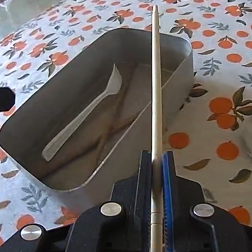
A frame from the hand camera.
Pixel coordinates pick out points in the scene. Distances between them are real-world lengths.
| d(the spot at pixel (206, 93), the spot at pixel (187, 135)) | 6 cm |
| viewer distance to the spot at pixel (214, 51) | 33 cm |
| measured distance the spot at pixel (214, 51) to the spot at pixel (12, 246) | 34 cm |
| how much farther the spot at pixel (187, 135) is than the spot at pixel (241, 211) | 6 cm |
